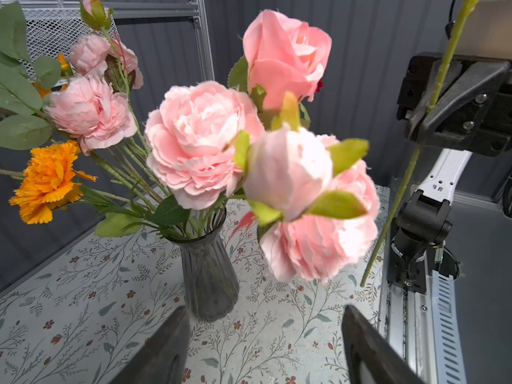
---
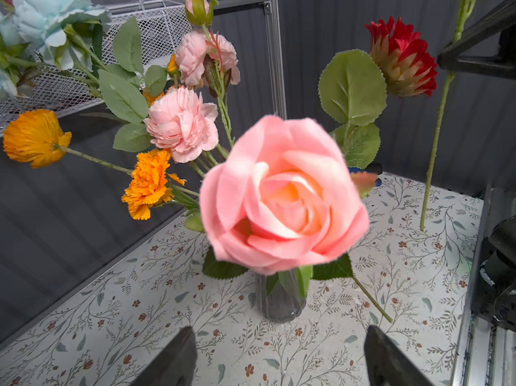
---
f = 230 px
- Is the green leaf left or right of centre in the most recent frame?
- Right
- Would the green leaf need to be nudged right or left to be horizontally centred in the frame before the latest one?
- Right
